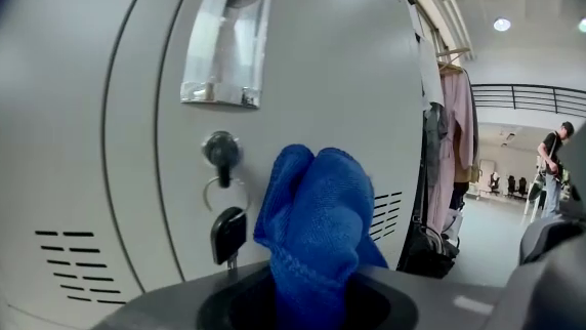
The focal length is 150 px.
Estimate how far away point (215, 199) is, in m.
0.081
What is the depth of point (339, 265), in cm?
6.9
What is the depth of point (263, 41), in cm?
7.5
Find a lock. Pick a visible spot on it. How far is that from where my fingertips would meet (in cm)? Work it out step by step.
Where the fingertips would meet: pixel (308, 250), depth ≈ 11.0 cm
Lock: pixel (221, 149), depth ≈ 7.2 cm
Ahead = object depth - fingertip depth = 7.2 - 11.0 = -3.8 cm
Right of the fingertips ≈ -4.6 cm
Down from the fingertips ≈ -6.9 cm
Distance = sqrt(ahead^2 + right^2 + down^2) = sqrt((-3.8)^2 + (-4.6)^2 + (-6.9)^2) = 9.1 cm
